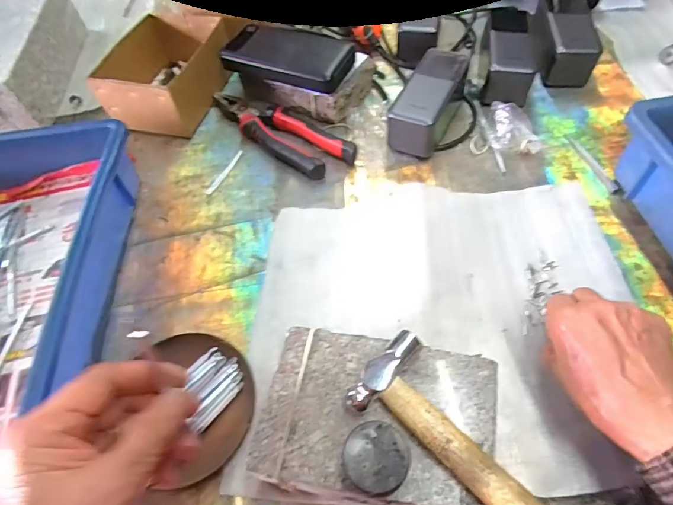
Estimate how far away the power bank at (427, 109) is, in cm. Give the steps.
Edge pixels: (454, 51), (400, 152)
Actual span parallel to the image plane ≈ 13.2 cm
Apparent span = √((454 - 400)² + (152 - 51)²) = 115 px
Focal length ≈ 430 px
Distance = focal length × actual span / apparent span = 430 × 13.2 / 115 = 49.4 cm
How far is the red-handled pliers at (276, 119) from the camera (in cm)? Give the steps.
Edge pixels: (213, 99), (354, 165)
Actual span parallel to the image plane ≈ 18.5 cm
Apparent span = √((354 - 213)² + (165 - 99)²) = 156 px
Distance = focal length × actual span / apparent span = 430 × 18.5 / 156 = 51.0 cm
